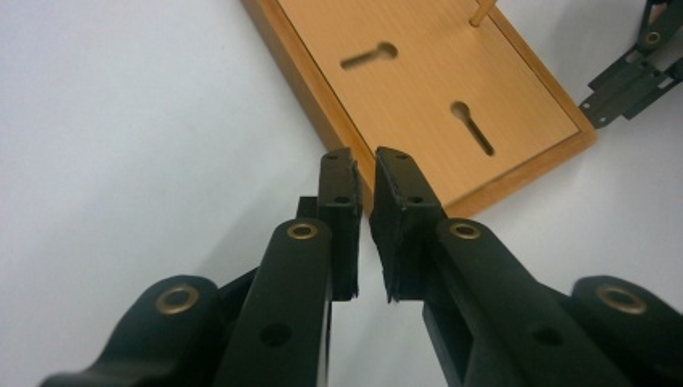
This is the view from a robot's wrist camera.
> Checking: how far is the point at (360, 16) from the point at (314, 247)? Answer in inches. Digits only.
5.9
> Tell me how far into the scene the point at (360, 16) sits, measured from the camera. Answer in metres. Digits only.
0.180
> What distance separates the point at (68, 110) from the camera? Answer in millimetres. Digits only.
151
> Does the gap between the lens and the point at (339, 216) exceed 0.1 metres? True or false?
false
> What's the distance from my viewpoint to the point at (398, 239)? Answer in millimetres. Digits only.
81
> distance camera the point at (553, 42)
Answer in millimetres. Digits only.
228
